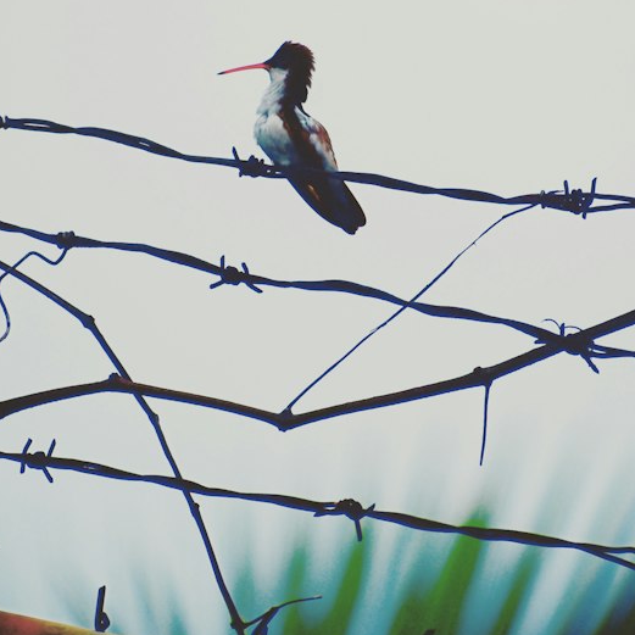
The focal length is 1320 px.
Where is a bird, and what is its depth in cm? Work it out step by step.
Position in the image: (301, 135)
Endpoints: (269, 57), (347, 233)
Size in the image = √((347 − 269)² + (233 − 57)²) = 193 px
Actual size ≈ 8.5 cm
Distance from the camera = focal length × actual size / size in the image = 1320 × 8.5 / 193 = 58.1 cm
